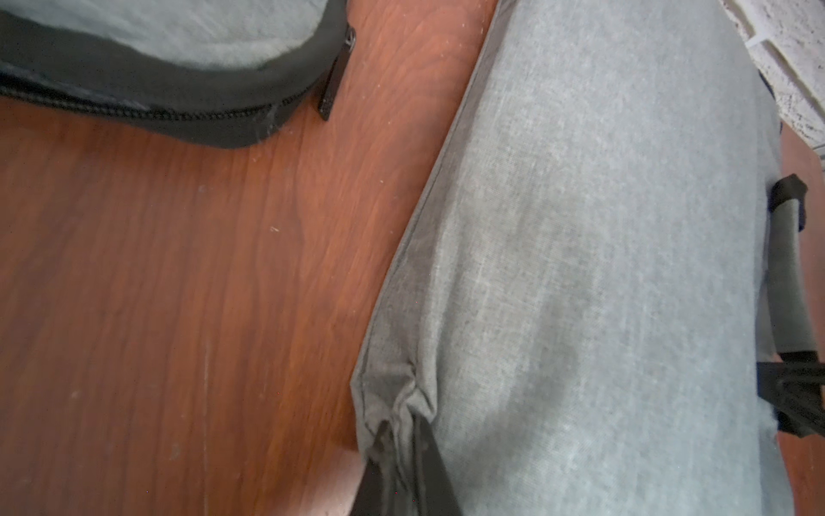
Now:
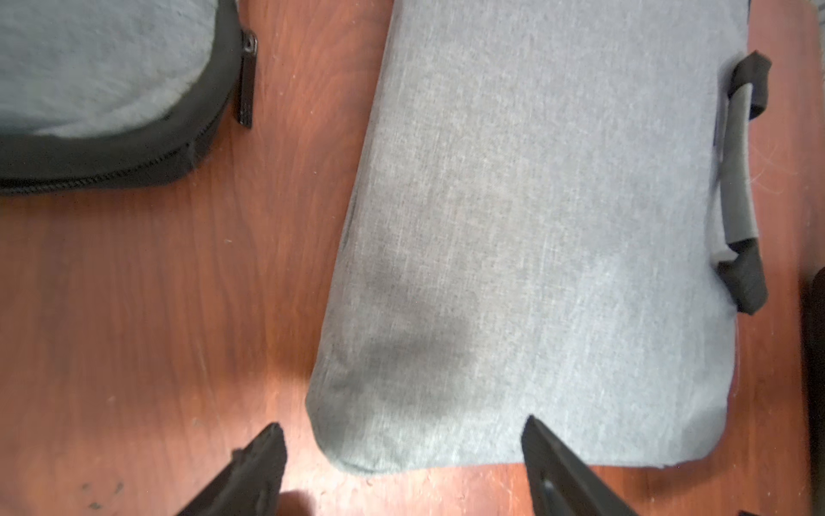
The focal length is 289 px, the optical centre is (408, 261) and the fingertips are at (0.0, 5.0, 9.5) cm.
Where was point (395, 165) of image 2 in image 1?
[485, 187]
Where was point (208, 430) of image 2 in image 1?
[186, 466]
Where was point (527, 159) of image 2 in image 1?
[626, 208]
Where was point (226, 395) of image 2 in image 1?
[224, 420]
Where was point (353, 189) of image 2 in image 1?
[417, 207]
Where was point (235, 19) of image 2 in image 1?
[343, 11]
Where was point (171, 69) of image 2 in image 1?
[271, 33]
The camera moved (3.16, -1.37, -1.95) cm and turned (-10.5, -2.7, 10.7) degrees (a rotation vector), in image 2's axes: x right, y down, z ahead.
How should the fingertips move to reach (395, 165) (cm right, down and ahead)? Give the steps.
In image 1: (485, 187)
Lens distortion: small
Without the rotation = (485, 187) rotated by (10.5, 2.7, -10.7) degrees = (484, 110)
Disparity in x = 484 - 395 = 89 px
Pixels from centre = 484 - 408 = 76 px
Depth = (focal length × move right - pixels from centre × move ahead) / disparity = (289 × 3.16 - 76 × (-1.95)) / 89 = (913.24 - (-148.2)) / 89 = 1061.44 / 89 = 11.9 cm
Right of the camera ≈ -0.5 cm
Down from the camera ≈ -3.7 cm
Offset = (right, down, depth) - fingertips = (-0.5, -3.7, 11.9) - (0.0, 5.0, 9.5) = (-0.5, -8.7, 2.4) cm
Is that point where the fingertips would close? no
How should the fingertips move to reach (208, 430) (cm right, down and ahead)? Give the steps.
In image 1: (186, 466)
Lens distortion: small
Without the rotation = (186, 466) rotated by (10.5, 2.7, -10.7) degrees = (260, 420)
Disparity in x = 260 - 208 = 52 px
Pixels from centre = 260 - 408 = -148 px
Depth = (focal length × move right - pixels from centre × move ahead) / disparity = (289 × 3.16 - (-148) × (-1.95)) / 52 = (913.24 - 288.6) / 52 = 624.64 / 52 = 12.0 cm
Right of the camera ≈ -8.3 cm
Down from the camera ≈ 6.6 cm
Offset = (right, down, depth) - fingertips = (-8.3, 6.6, 12.0) - (0.0, 5.0, 9.5) = (-8.3, 1.6, 2.5) cm
Is that point where the fingertips would close? no
